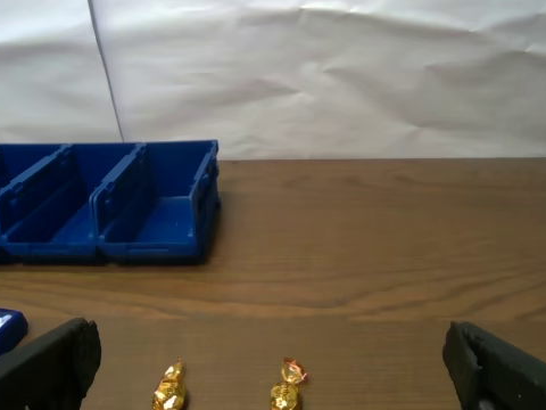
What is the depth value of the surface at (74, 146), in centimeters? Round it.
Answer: 47 centimeters, roughly.
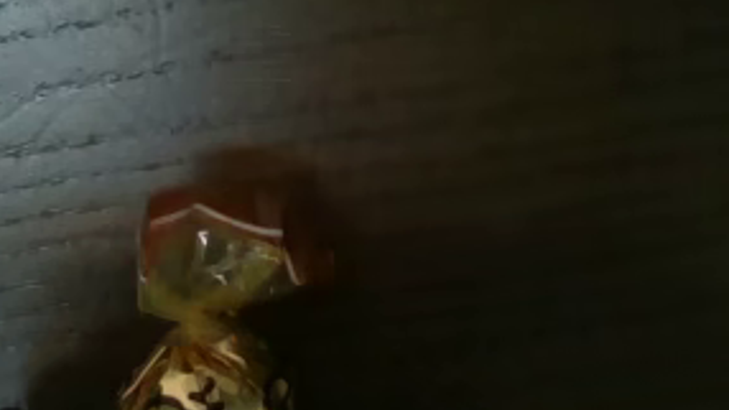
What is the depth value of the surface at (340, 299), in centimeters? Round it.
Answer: 9 centimeters, roughly.
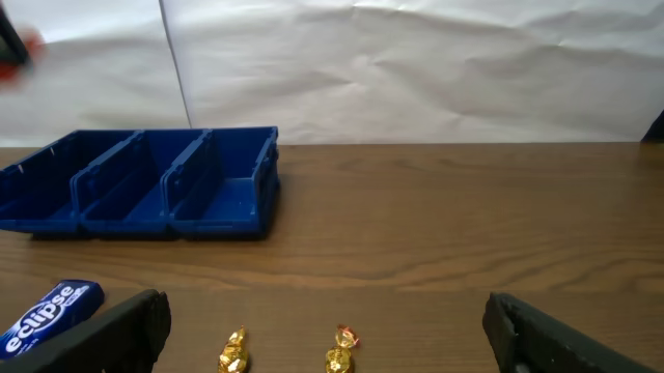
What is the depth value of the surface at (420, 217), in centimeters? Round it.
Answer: 41 centimeters, roughly.
